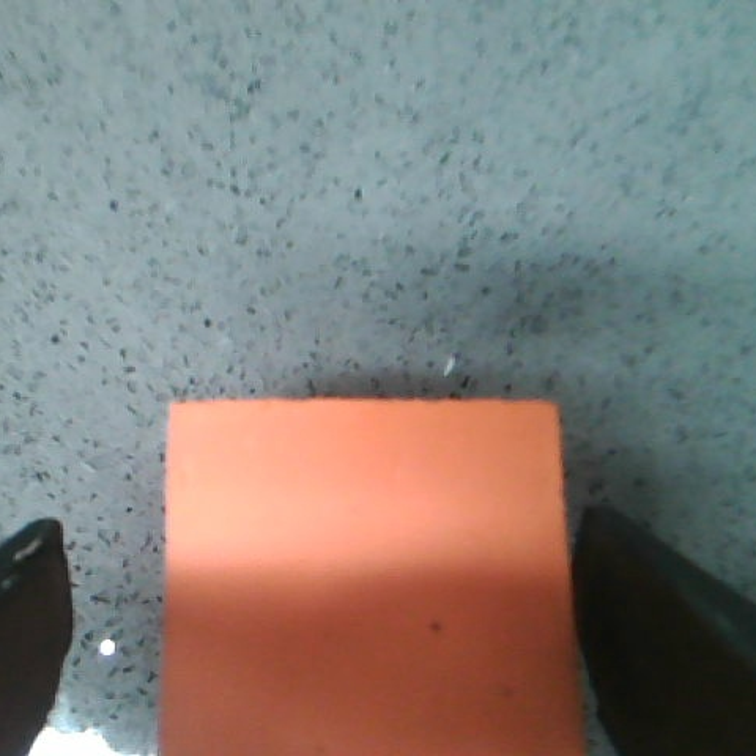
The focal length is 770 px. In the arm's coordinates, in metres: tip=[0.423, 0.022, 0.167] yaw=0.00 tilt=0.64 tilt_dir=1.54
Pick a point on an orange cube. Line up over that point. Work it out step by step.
Orange cube: at (364, 569)
Where the gripper would land: (339, 572)
Gap right in the picture: about 0.004 m
Gap up in the picture: about 0.000 m
Picture right, in the arm's axes = (cos(yaw), sin(yaw)) = (cos(0.00), sin(0.00)) = (1.000, 0.000)
Picture up, in the arm's axes = (-sin(yaw), cos(yaw)) = (0.000, 1.000)
Move = gap right * picture right + gap up * picture up = 0.004 * (1.000, 0.000) + 0.000 * (0.000, 1.000) = (0.004, 0.000) m
Goal = tip + move = (0.423, 0.022) + (0.004, 0.000) = (0.427, 0.022) m
Distance to move = sqrt(0.004^2 + 0.000^2) = 0.004 m
Already lined up (within 0.02 m)? 0.004 < 0.02, so yes
